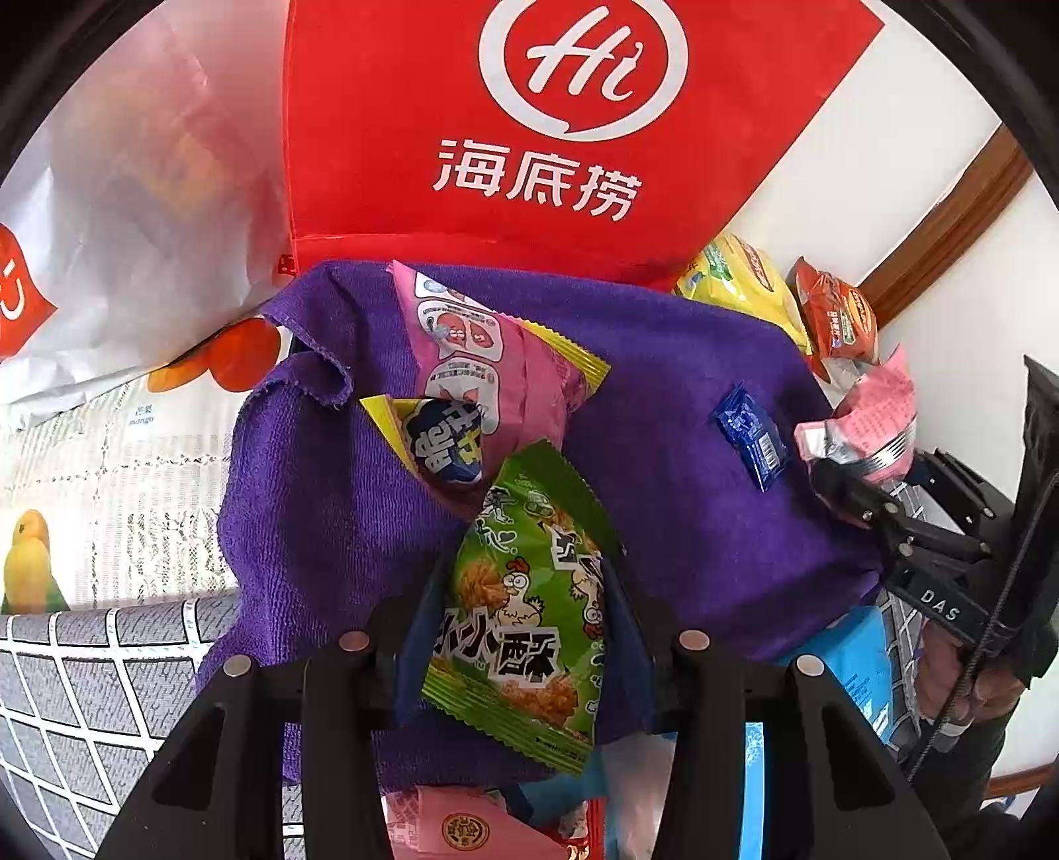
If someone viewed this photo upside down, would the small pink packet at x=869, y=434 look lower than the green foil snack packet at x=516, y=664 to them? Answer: yes
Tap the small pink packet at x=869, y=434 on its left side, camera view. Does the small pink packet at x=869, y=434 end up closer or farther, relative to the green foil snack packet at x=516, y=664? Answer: farther
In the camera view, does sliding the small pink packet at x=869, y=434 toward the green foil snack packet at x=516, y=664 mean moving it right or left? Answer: left
